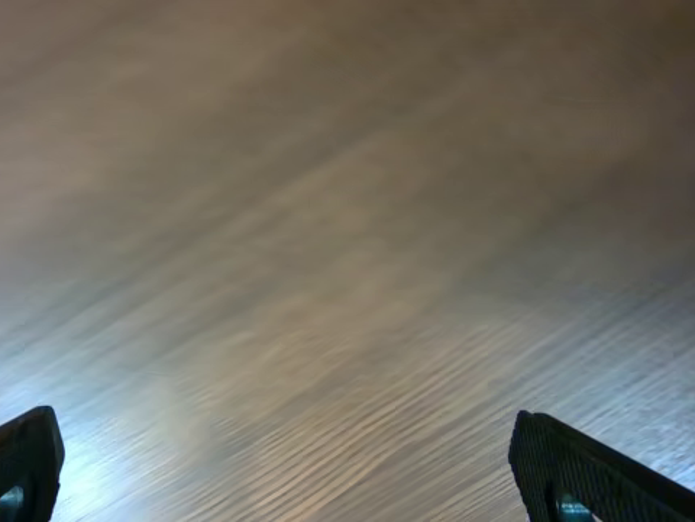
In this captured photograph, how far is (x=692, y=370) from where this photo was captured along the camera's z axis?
0.808ft

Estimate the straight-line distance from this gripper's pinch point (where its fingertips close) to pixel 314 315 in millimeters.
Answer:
145

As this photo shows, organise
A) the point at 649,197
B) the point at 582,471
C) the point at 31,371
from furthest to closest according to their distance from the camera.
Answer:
the point at 649,197 > the point at 31,371 > the point at 582,471

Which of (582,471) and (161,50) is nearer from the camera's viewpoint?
(582,471)

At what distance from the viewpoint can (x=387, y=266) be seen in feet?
0.797

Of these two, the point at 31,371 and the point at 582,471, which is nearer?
the point at 582,471

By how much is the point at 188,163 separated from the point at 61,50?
0.098m

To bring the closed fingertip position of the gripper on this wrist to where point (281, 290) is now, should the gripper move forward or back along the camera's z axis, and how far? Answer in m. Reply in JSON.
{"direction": "forward", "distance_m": 0.145}

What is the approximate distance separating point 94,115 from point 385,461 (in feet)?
0.776

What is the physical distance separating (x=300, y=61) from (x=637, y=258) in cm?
20.0

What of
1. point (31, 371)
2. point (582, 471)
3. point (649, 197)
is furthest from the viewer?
point (649, 197)

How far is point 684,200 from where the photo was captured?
10.00 inches

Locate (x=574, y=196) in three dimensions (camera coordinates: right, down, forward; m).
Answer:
(0.114, -0.033, 0.251)

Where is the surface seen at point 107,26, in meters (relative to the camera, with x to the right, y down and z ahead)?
(-0.132, -0.130, 0.245)

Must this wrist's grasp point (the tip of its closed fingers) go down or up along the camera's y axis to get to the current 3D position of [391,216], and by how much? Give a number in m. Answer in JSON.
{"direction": "up", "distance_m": 0.057}

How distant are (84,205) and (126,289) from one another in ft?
0.168

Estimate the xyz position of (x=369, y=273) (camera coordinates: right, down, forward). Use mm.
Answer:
(11, 6, 242)

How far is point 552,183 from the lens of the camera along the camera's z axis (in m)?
0.251

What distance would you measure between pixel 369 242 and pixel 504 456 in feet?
0.404

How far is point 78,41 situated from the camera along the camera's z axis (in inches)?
9.59

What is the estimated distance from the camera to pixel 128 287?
23.4cm

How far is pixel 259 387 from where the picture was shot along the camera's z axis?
23.4 centimetres

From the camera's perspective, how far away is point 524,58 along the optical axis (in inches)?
10.11

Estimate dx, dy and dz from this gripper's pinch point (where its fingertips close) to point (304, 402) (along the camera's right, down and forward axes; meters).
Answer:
(-0.012, 0.036, 0.140)

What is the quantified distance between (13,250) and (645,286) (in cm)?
32.6

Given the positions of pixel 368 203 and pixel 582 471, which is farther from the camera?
pixel 368 203

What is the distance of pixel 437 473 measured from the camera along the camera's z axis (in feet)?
0.772
